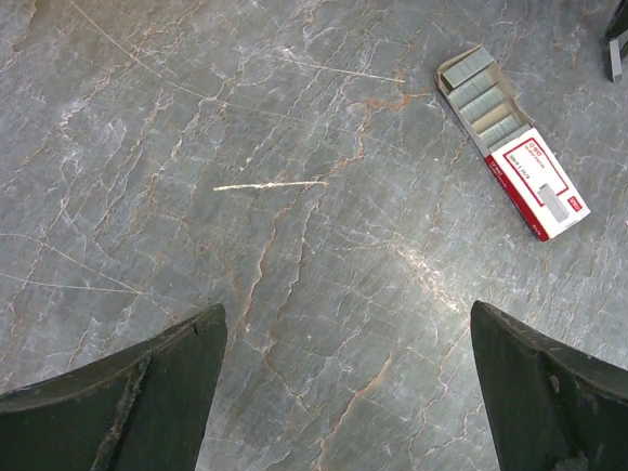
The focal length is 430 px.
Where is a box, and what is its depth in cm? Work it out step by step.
Location: (472, 83)
Edge pixels: (456, 57), (564, 228)
Span in the image = sqrt((564 - 456)**2 + (228 - 57)**2) = 202 px
Physical span ~ 13.5 cm
Depth = focal length * physical span / span in the image = 430 * 13.5 / 202 = 28.7 cm
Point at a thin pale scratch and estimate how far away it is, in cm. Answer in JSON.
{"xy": [304, 183], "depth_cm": 26.9}
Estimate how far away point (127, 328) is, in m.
0.244
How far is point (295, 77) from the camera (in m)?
0.275
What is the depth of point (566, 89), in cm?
30.6
